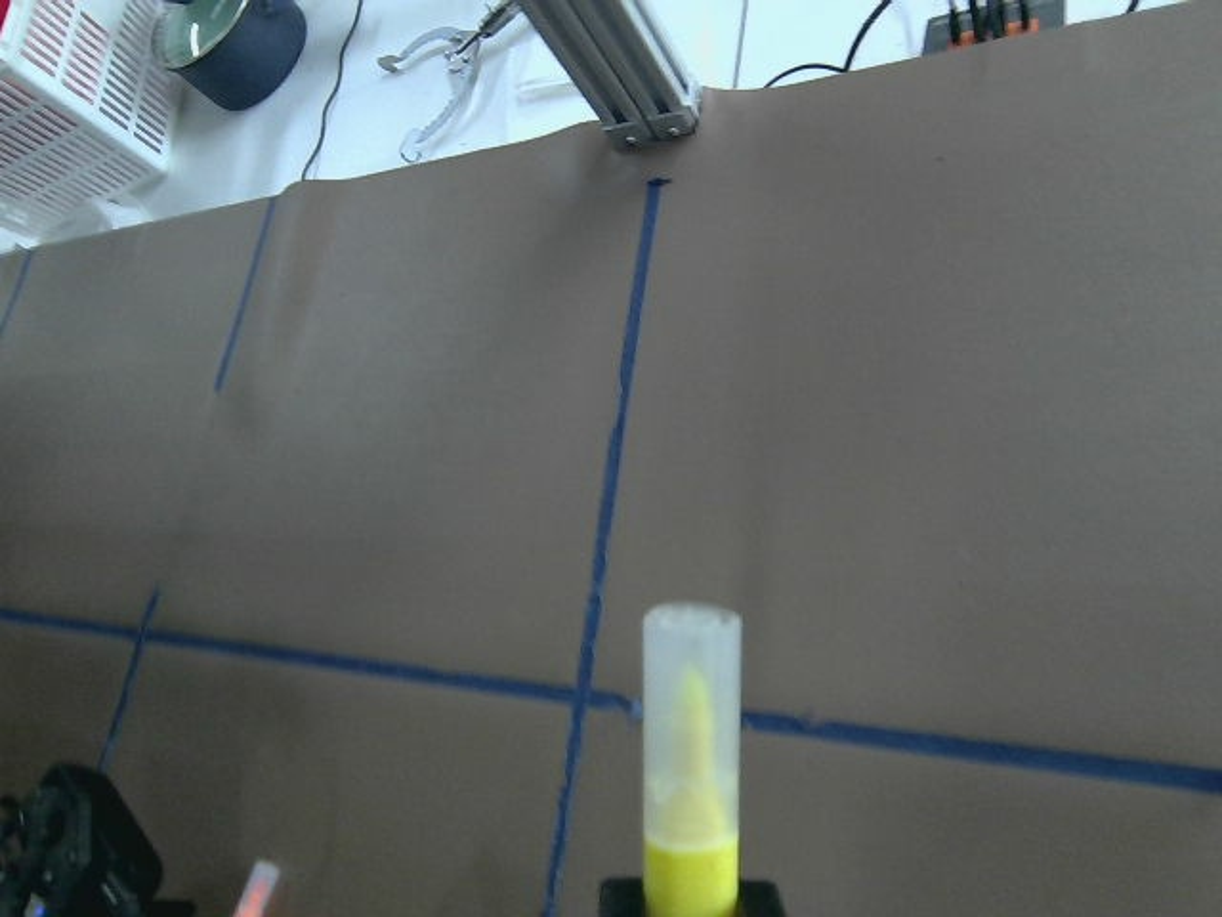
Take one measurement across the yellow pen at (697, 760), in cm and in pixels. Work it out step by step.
Physical size ≈ 1.5 cm
Edges: (644, 760), (737, 760)
Size in pixels = 737 − 644 = 93 px
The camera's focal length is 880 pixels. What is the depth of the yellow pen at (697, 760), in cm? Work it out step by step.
Depth = focal length × physical size / size in pixels = 880 × 1.5 / 93 = 14.2 cm
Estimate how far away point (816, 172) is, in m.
0.55
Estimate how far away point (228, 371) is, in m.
0.75
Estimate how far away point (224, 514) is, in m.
0.69
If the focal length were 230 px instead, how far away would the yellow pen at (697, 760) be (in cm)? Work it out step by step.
Depth = focal length × physical size / size in pixels = 230 × 1.5 / 93 = 3.7 cm
